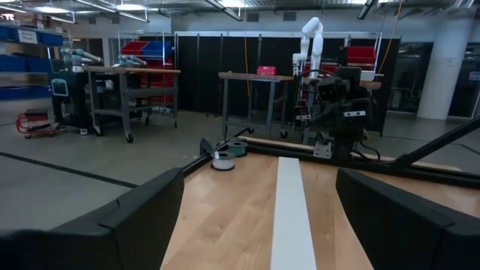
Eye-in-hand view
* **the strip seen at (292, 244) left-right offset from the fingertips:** Right 56 mm
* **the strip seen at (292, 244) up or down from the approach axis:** Down
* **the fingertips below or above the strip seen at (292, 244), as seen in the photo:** Above
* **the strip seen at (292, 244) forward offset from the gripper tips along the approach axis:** 154 mm
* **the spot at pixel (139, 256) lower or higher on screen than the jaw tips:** Lower
